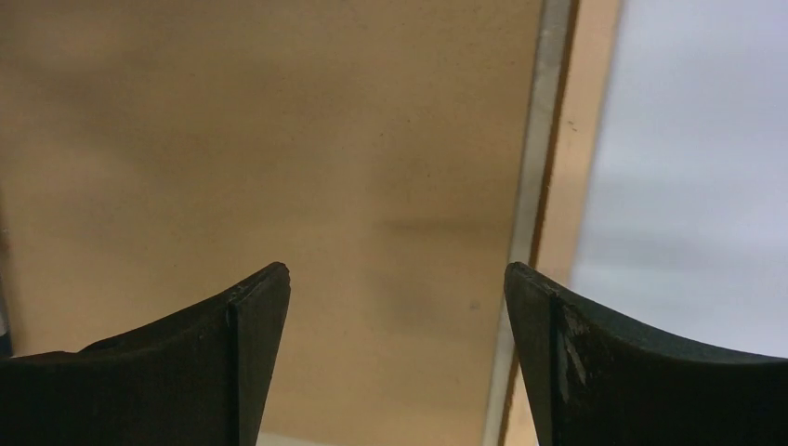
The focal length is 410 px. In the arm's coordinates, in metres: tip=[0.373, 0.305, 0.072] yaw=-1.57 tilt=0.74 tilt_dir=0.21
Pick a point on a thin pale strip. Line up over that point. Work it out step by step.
Thin pale strip: at (534, 185)
Going straight down, the gripper lands at: (419, 241)
Offset right in the image ≈ 0.054 m
Offset up in the image ≈ 0.029 m
Image right, in the arm's axes = (cos(yaw), sin(yaw)) = (cos(-1.57), sin(-1.57)) = (0.001, -1.000)
Image up, in the arm's axes = (-sin(yaw), cos(yaw)) = (1.000, 0.001)
Move = offset right × image right + offset up × image up = 0.054 × (0.001, -1.000) + 0.029 × (1.000, 0.001) = (0.029, -0.054) m
New position = tip + move = (0.373, 0.305) + (0.029, -0.054) = (0.402, 0.251) m
Length of the move = √(0.029² + (-0.054)²) = 0.061 m
Lined up before moving (within 0.02 m)? 0.061 ≥ 0.02, so no
